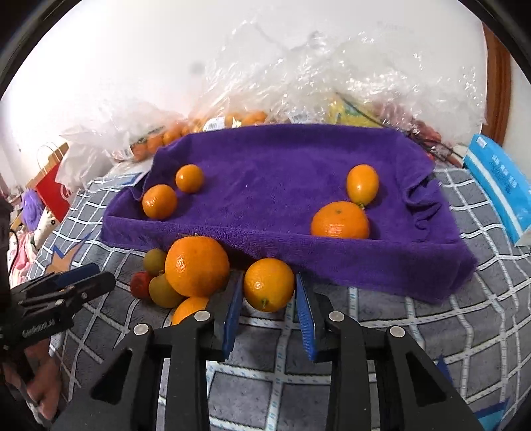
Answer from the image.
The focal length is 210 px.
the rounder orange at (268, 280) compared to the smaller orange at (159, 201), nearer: rounder orange
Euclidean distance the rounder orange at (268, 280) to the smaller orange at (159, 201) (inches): 6.0
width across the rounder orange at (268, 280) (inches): 1.1
